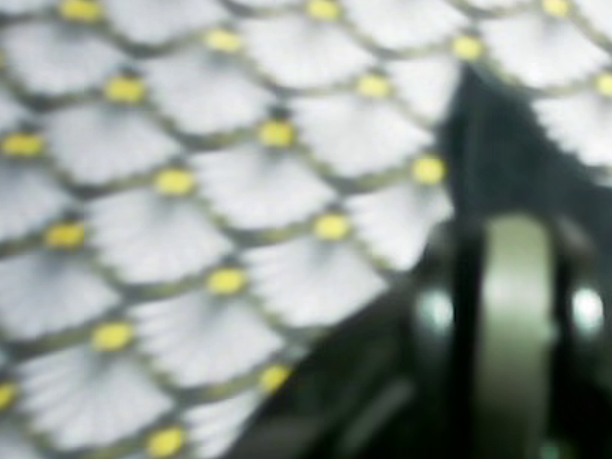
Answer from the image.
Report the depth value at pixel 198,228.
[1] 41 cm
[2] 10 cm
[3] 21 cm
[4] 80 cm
3

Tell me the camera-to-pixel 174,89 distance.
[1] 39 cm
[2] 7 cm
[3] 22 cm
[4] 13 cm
3

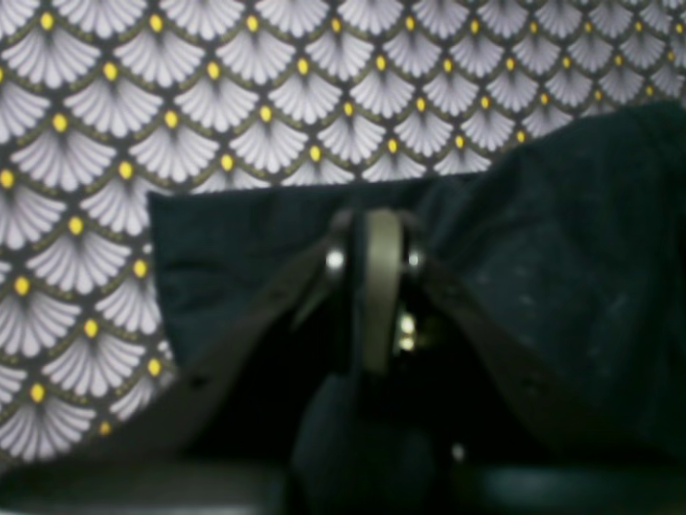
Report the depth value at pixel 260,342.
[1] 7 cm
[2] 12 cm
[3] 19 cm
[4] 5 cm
1

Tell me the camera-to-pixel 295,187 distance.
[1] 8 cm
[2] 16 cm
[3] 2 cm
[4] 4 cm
2

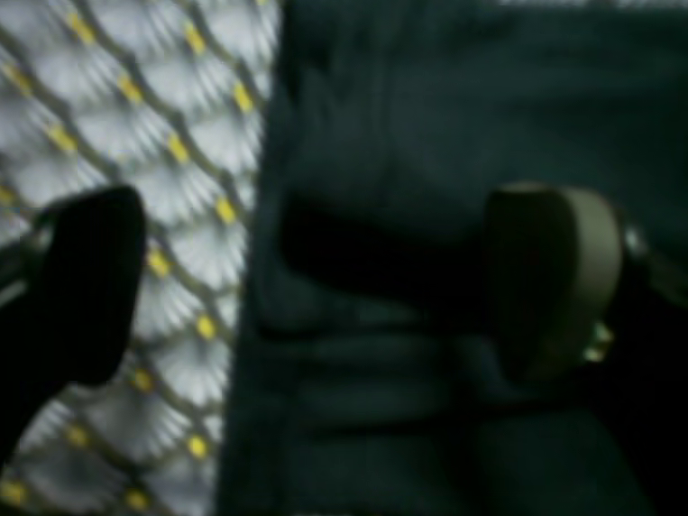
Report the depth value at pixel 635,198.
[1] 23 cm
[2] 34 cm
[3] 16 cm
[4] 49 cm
3

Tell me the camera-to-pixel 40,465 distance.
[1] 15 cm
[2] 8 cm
1

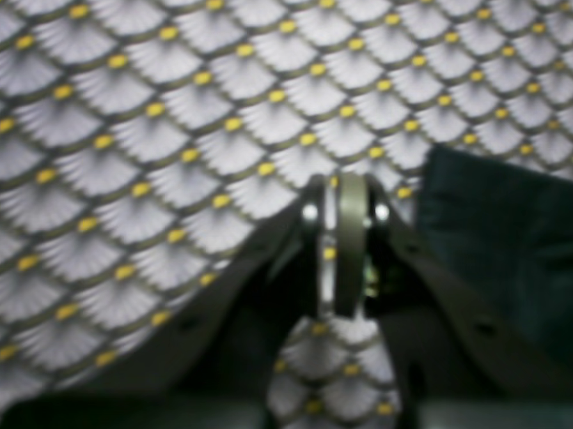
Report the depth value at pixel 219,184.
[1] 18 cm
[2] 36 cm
1

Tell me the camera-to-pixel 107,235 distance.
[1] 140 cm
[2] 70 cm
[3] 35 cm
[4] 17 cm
4

